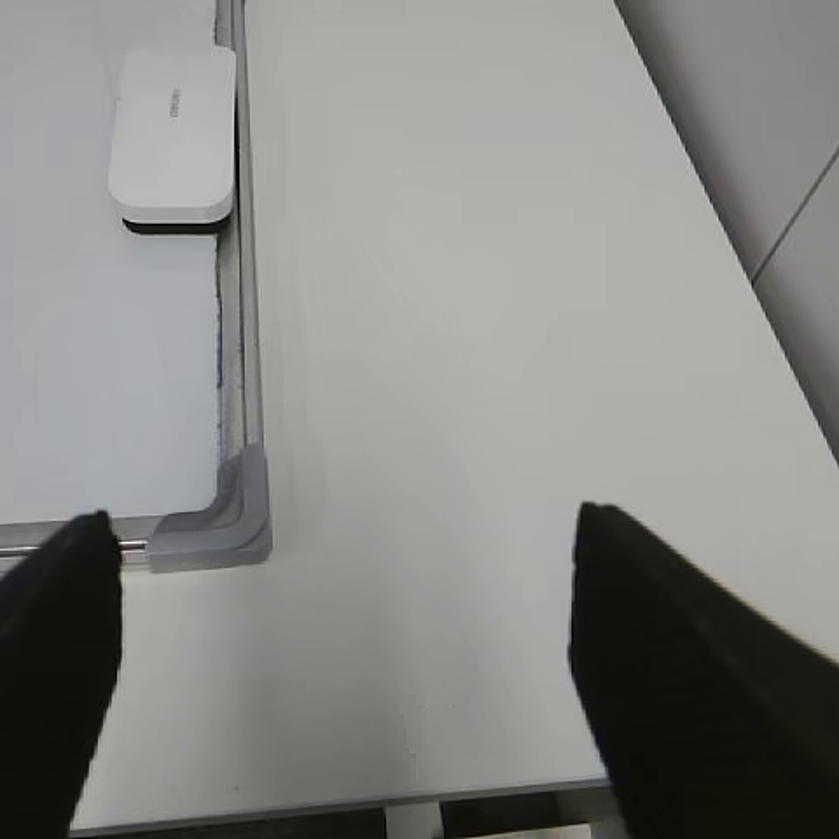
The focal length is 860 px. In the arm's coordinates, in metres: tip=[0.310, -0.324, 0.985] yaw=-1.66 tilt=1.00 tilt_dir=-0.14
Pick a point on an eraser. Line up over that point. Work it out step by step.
Eraser: at (173, 133)
Going straight down, the gripper lands at: (286, 794)
Gap right in the picture: about -0.065 m
Gap up in the picture: about 0.314 m
Picture right, in the arm's axes = (cos(yaw), sin(yaw)) = (cos(-1.66), sin(-1.66)) = (-0.089, -0.996)
Picture up, in the arm's axes = (-sin(yaw), cos(yaw)) = (0.996, -0.089)
Move = gap right * picture right + gap up * picture up = -0.065 * (-0.089, -0.996) + 0.314 * (0.996, -0.089) = (0.319, 0.037) m
Goal = tip + move = (0.310, -0.324) + (0.319, 0.037) = (0.629, -0.287) m
Length of the move = sqrt(0.319^2 + 0.037^2) = 0.321 m
Lined up to begin with (within 0.02 m)? 0.321 >= 0.02, so no
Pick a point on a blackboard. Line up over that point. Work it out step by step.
Blackboard: at (236, 350)
Going straight down, the gripper lands at: (286, 794)
Gap right in the picture: about -0.027 m
Gap up in the picture: about 0.189 m
Picture right, in the arm's axes = (cos(yaw), sin(yaw)) = (cos(-1.66), sin(-1.66)) = (-0.089, -0.996)
Picture up, in the arm's axes = (-sin(yaw), cos(yaw)) = (0.996, -0.089)
Move = gap right * picture right + gap up * picture up = -0.027 * (-0.089, -0.996) + 0.189 * (0.996, -0.089) = (0.191, 0.010) m
Goal = tip + move = (0.310, -0.324) + (0.191, 0.010) = (0.501, -0.314) m
Length of the move = sqrt(0.191^2 + 0.010^2) = 0.191 m
Lined up to begin with (within 0.02 m)? 0.191 >= 0.02, so no
